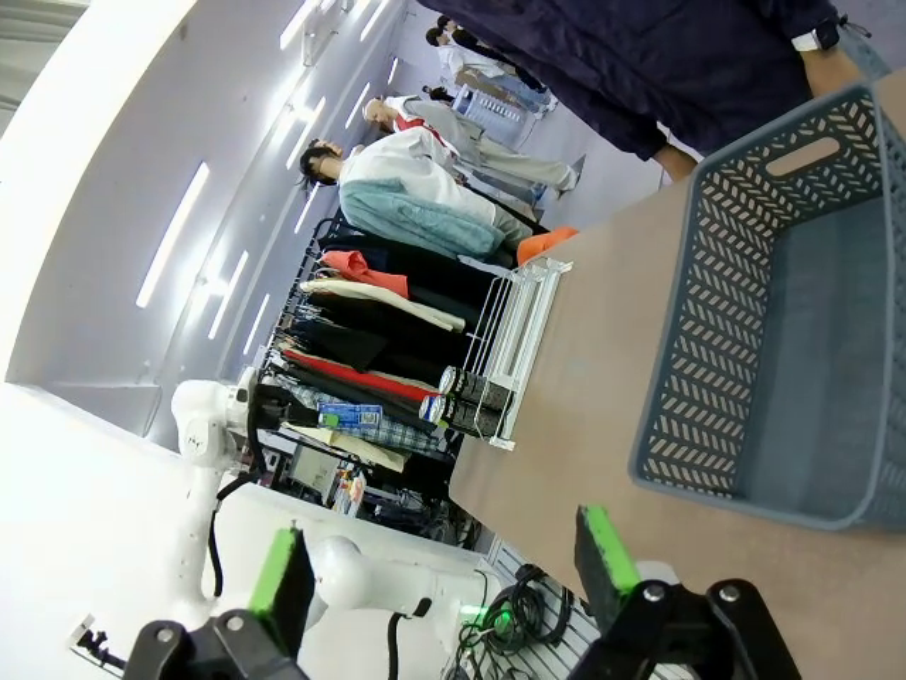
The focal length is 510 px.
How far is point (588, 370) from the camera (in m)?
0.77
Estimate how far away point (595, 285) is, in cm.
84.5
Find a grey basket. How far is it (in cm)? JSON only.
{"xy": [775, 414], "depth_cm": 39.9}
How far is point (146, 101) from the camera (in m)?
2.31
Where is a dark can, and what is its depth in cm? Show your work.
Position in the image: (467, 386)
Edge pixels: (441, 377), (508, 400)
Apparent size = √((508 − 441)² + (400 − 377)²) = 71 px
Physical size ≈ 13.5 cm
Distance from the camera = focal length × physical size / apparent size = 510 × 13.5 / 71 = 97.0 cm
